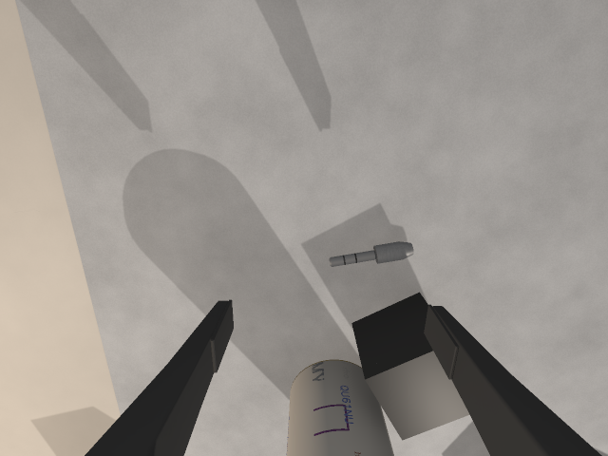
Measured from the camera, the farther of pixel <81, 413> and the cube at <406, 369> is pixel <81, 413>.
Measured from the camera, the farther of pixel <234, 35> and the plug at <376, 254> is the plug at <376, 254>.
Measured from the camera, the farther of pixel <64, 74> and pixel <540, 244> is pixel <540, 244>.
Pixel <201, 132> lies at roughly 18.2 centimetres from the camera.
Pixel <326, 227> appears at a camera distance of 20.0 centimetres.
